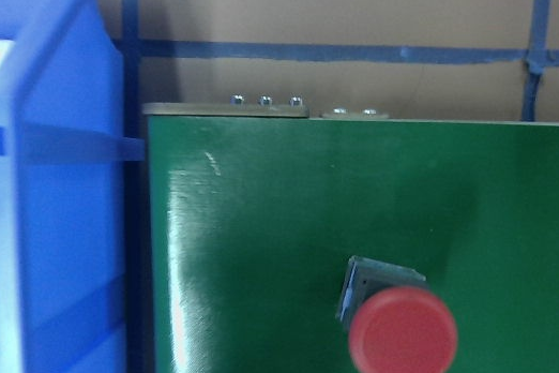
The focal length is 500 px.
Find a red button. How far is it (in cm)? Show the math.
Location: (402, 332)
Edges: (349, 339), (456, 339)
Span in pixels = 456 − 349 = 107 px
Actual span ≈ 4.1 cm
Distance from the camera = focal length × actual span ÷ span in pixels = 500 × 4.1 ÷ 107 = 19.2 cm
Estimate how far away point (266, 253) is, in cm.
24.3
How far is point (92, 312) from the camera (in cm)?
26.5
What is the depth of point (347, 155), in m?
0.236
